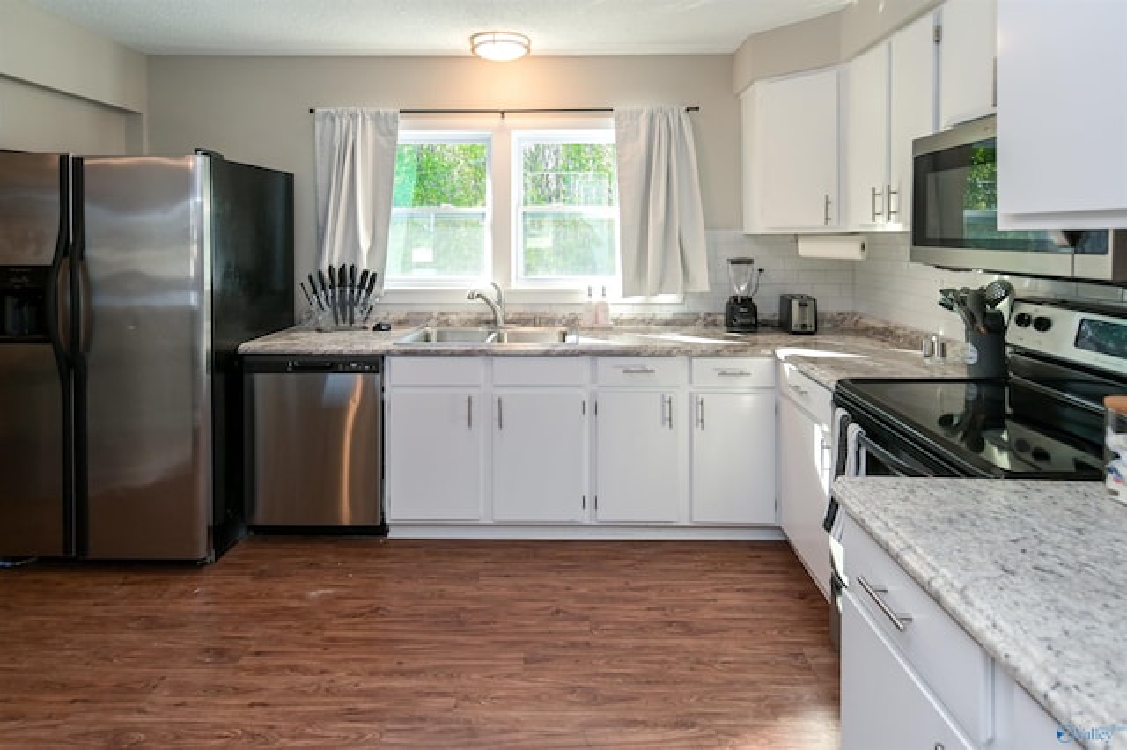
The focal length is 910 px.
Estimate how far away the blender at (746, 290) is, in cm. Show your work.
Edge pixels: (746, 256), (741, 332)
Real size ~ 37.5 cm
Size in the image = sqrt((746 - 741)**2 + (332 - 256)**2) = 76 px
Depth = focal length * real size / size in the image = 910 * 37.5 / 76 = 449.0 cm
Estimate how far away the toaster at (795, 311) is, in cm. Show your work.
Edge pixels: (798, 294), (798, 334)
Real size ~ 19.5 cm
Size in the image = 334 - 294 = 40 px
Depth = focal length * real size / size in the image = 910 * 19.5 / 40 = 443.6 cm
